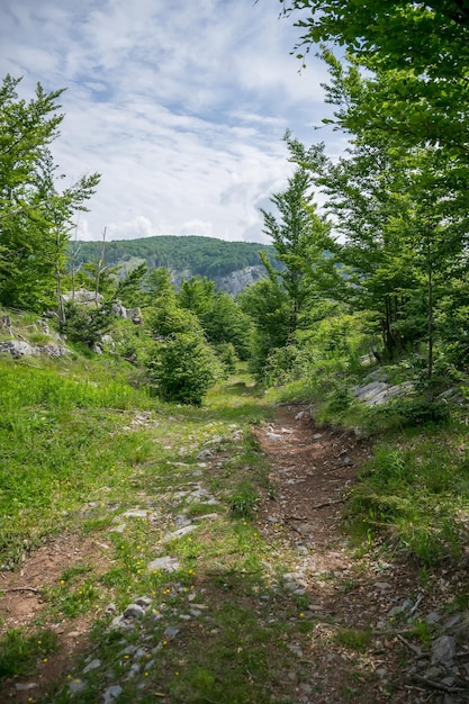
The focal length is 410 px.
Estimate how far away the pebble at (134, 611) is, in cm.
407.8
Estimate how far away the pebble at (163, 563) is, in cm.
485.9
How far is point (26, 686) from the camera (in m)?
3.352
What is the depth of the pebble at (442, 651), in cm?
317.8
